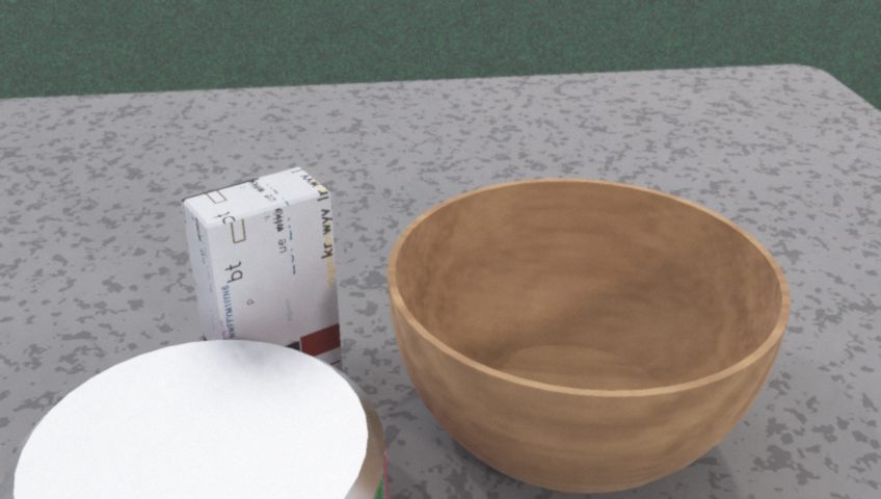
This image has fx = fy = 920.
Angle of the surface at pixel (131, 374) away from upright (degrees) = 90
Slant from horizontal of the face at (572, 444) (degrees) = 80
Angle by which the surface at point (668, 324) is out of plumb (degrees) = 34
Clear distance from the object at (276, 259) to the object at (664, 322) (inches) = 0.7
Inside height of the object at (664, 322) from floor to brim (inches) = 1.9
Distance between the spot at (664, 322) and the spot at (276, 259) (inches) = 4.7
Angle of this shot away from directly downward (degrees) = 59
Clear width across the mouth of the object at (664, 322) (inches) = 3.9
